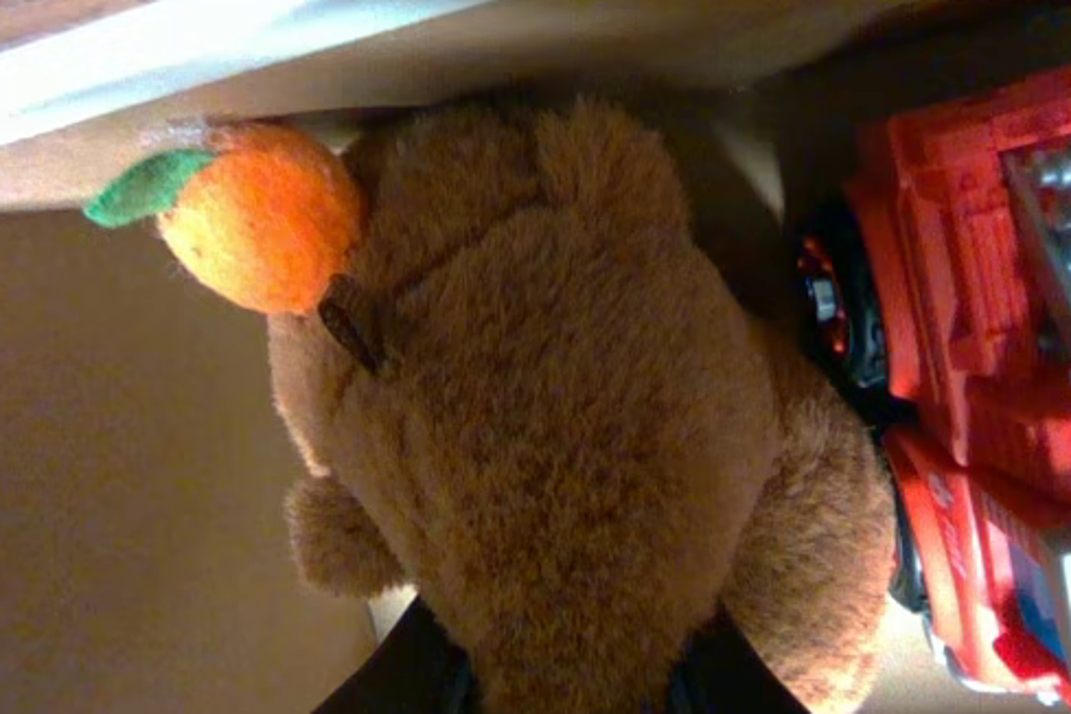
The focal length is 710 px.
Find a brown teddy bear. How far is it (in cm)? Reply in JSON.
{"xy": [570, 439], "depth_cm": 7.6}
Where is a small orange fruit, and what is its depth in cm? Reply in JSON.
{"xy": [261, 217], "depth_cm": 8.4}
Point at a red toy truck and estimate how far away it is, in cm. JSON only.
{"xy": [1054, 305], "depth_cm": 8.0}
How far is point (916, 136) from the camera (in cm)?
8.8
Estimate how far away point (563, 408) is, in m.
0.077
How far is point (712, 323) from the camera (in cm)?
8.4
